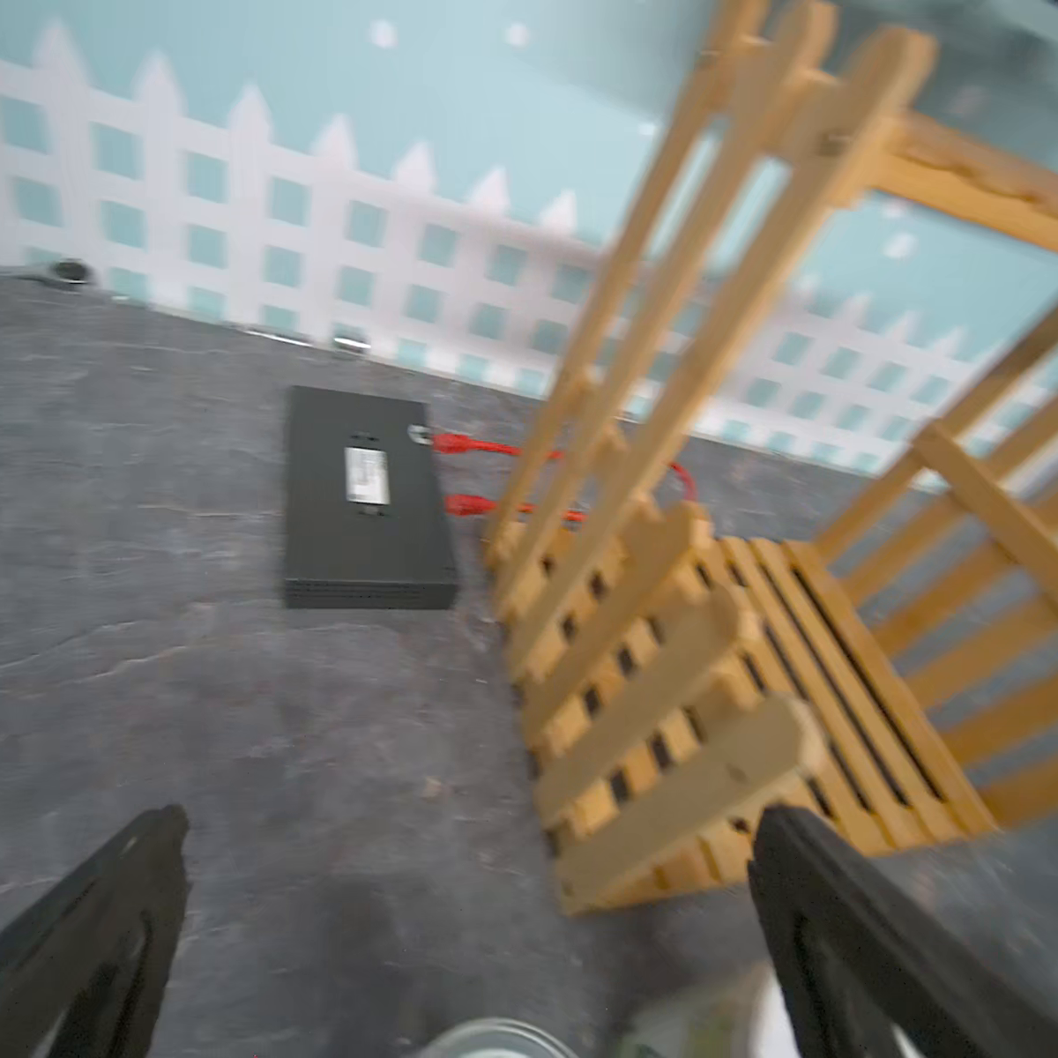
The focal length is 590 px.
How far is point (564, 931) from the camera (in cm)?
26.5
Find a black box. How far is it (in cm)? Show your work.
Pixel: (369, 556)
Edge pixels: (286, 497), (441, 498)
Size in pixels = √((441 − 286)² + (498 − 497)²) = 155 px
Physical size ≈ 9.6 cm
Depth = focal length × physical size / size in pixels = 590 × 9.6 / 155 = 36.5 cm
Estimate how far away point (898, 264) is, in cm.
53.0
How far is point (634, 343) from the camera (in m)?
0.250
